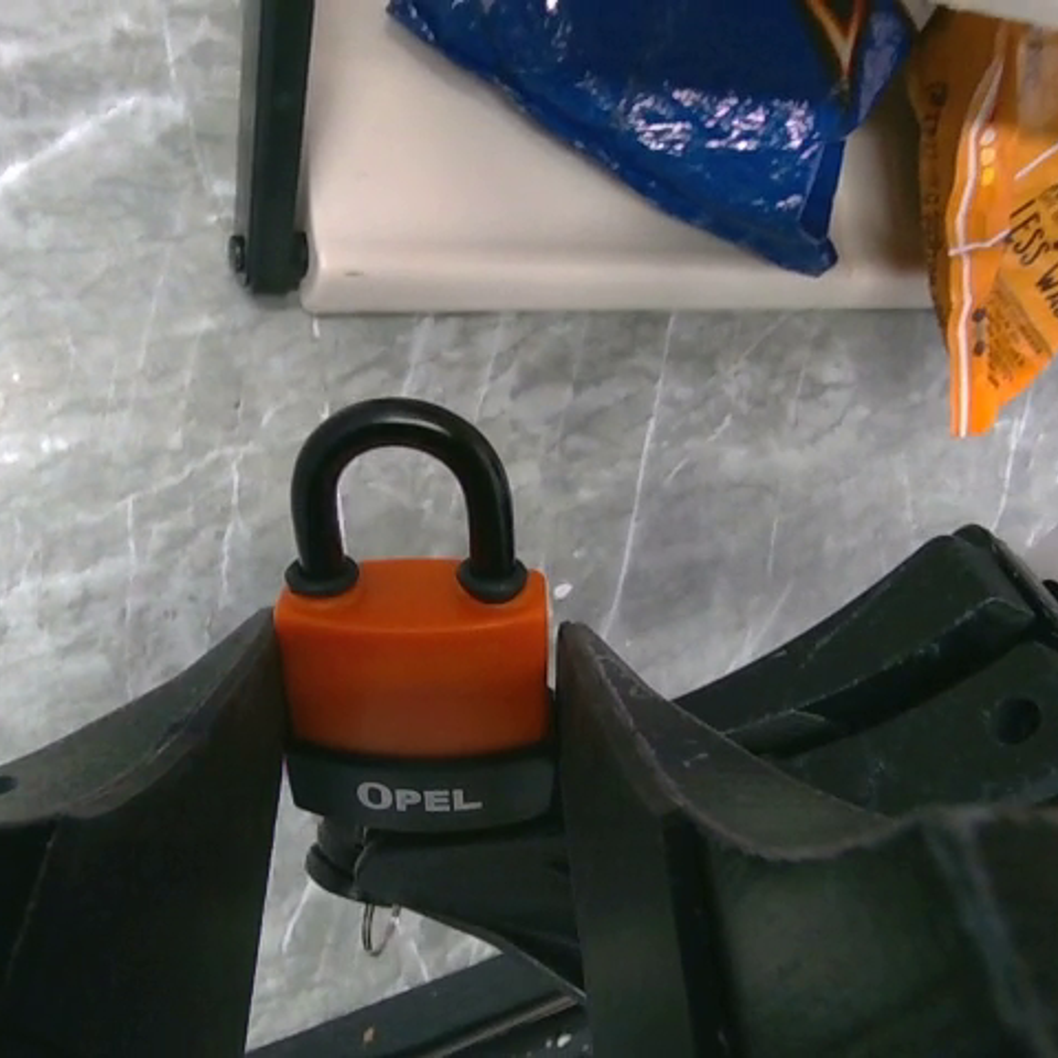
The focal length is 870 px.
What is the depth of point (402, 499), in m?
0.305
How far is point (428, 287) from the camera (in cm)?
28.5
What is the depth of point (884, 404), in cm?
40.8
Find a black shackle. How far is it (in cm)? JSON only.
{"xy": [364, 428], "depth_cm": 12.5}
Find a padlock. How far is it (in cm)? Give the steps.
Location: (413, 655)
Opposite edges: (405, 399), (417, 828)
Apparent span = √((417 − 405)² + (828 − 399)²) = 429 px
Actual span ≈ 6.7 cm
Distance from the camera = focal length × actual span / apparent span = 870 × 6.7 / 429 = 13.6 cm
